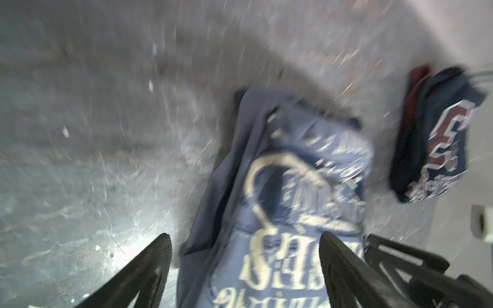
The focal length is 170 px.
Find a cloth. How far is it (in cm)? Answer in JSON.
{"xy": [283, 193], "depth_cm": 13.0}
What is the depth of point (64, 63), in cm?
10.4
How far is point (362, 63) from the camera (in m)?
0.235
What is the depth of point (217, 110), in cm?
15.2
